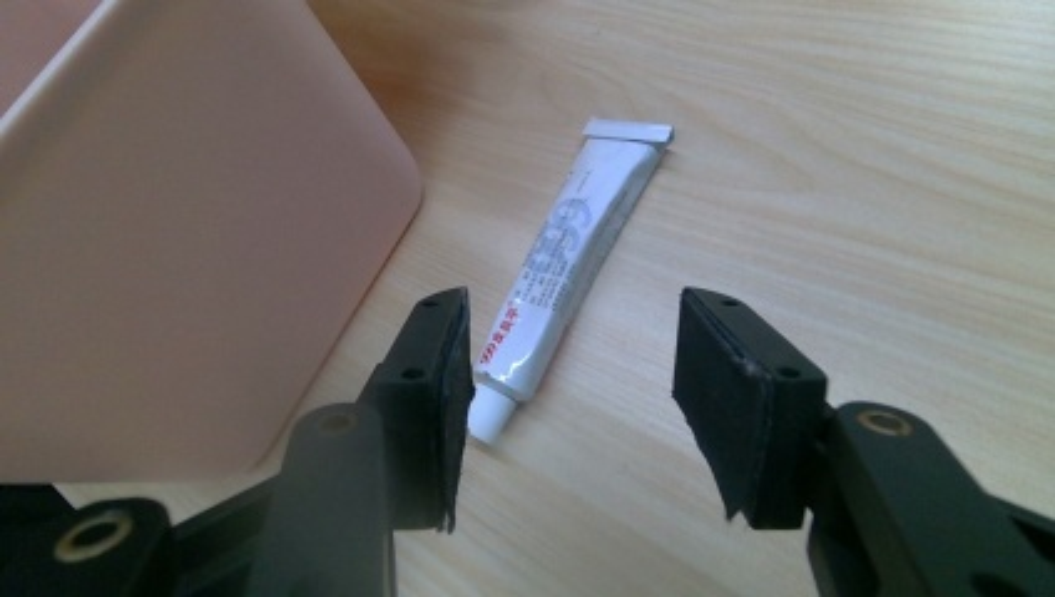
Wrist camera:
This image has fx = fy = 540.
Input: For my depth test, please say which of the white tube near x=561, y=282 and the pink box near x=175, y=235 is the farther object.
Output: white tube
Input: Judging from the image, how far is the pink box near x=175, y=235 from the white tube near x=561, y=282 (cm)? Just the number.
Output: 11.0
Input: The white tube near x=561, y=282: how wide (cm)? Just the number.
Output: 2.4
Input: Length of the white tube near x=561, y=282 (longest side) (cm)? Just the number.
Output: 12.6
